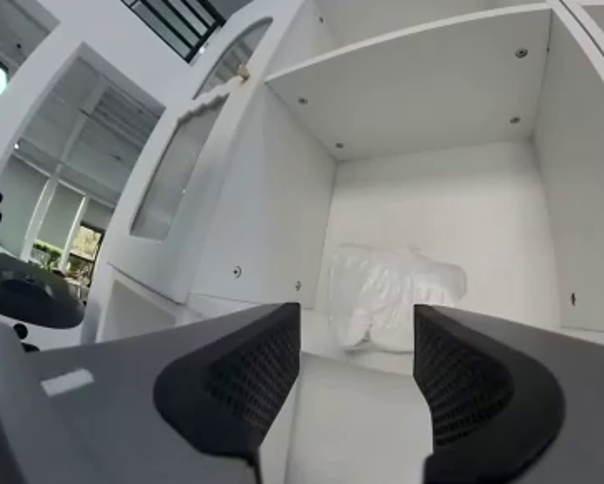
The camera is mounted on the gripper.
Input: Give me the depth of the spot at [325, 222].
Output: ~48.2 cm
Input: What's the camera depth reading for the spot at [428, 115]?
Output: ~31.0 cm
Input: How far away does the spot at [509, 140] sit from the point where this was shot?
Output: ~30.2 cm
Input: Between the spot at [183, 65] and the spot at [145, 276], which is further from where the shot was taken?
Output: the spot at [183, 65]
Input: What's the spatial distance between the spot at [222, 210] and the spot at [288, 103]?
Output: ~20.6 cm
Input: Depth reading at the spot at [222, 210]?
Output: ~30.2 cm
